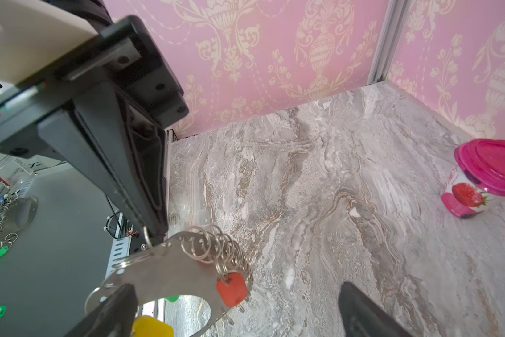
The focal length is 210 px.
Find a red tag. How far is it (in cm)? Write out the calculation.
Position in the image: (232, 292)
Edge pixels: (220, 295), (245, 283)
Apparent span = sqrt((245 - 220)^2 + (295 - 283)^2) = 28 px
Real span: about 2.2 cm
Distance = focal length * real span / apparent span = 210 * 2.2 / 28 = 16.5 cm
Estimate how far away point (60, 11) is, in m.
0.097
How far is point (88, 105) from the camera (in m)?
0.108
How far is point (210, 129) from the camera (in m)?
0.745
